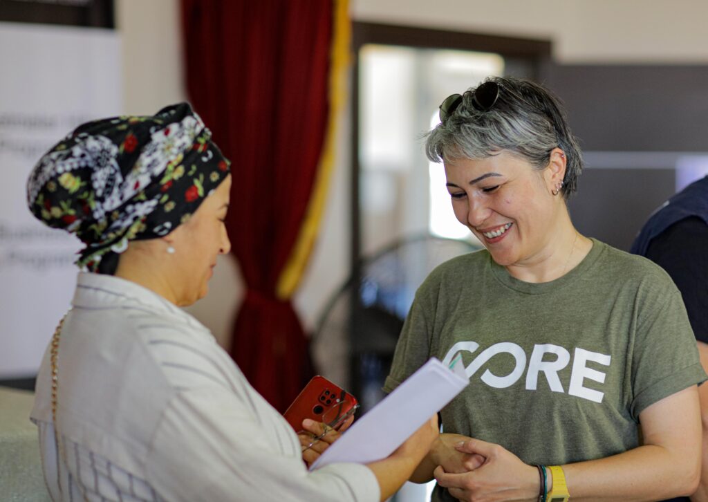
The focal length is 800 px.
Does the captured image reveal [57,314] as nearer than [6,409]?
No

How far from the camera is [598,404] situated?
53.5 inches

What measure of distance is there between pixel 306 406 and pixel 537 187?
57 cm

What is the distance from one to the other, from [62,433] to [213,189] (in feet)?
1.22

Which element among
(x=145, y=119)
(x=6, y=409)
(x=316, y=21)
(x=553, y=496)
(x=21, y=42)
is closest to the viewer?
(x=145, y=119)

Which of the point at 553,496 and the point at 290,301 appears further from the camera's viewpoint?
the point at 290,301

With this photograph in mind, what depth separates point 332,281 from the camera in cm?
397

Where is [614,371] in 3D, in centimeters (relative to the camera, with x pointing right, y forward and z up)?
(44, 136, -20)

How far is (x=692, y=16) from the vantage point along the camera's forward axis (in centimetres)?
454

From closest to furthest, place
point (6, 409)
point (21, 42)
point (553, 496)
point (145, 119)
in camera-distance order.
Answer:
point (145, 119) → point (553, 496) → point (6, 409) → point (21, 42)

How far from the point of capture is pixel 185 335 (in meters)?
1.00

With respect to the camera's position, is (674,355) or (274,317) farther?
(274,317)

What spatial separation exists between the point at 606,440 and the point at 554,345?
0.59ft

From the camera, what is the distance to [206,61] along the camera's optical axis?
3447 millimetres

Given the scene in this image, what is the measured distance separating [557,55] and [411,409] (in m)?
3.79

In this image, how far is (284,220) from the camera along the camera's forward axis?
365 cm

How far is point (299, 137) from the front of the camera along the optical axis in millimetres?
3660

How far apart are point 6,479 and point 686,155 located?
383cm

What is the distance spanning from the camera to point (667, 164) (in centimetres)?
427

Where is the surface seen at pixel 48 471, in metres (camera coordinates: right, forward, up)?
(-0.42, 1.11, -0.31)

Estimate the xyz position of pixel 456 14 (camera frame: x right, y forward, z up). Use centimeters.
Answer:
(53, 410, 121)

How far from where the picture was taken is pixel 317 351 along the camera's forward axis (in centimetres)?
367

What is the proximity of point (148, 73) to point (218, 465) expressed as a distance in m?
2.77
